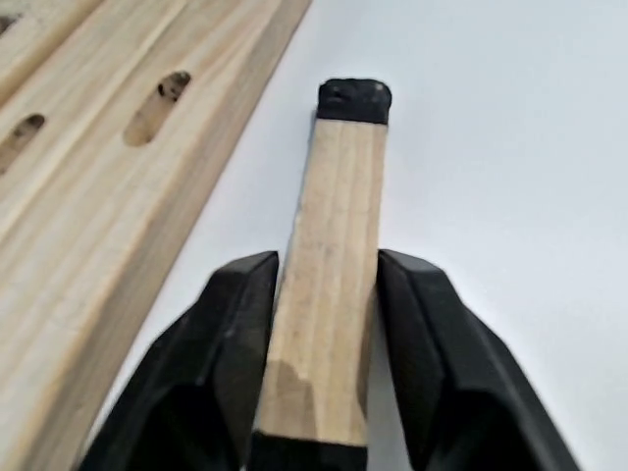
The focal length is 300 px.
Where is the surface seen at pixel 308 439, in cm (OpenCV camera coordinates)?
(-0.2, 4.5, 7.1)

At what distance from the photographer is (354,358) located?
0.262 ft

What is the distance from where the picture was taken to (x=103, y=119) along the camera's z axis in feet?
0.347

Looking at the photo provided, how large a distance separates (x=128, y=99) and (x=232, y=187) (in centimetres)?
4.8

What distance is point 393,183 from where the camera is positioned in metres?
0.110

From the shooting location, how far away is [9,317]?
7.7cm

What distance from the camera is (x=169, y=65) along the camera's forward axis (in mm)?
115

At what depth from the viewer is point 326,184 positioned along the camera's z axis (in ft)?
0.338

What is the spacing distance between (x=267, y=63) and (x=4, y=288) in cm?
12.2

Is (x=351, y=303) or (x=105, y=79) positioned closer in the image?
(x=351, y=303)

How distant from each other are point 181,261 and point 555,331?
120 mm

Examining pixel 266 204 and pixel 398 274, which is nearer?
pixel 398 274

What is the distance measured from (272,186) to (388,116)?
0.052 meters

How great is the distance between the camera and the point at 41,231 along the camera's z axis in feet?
0.290

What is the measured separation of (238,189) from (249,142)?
0.023 metres

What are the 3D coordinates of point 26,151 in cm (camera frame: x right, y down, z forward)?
(-10.1, -3.4, 10.2)

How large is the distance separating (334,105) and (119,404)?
11.3 centimetres

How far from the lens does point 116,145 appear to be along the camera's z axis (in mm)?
100

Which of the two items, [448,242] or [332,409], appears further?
[448,242]

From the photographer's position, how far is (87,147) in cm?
10.1

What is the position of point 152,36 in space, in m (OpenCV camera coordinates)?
(-0.068, -0.088, 0.122)
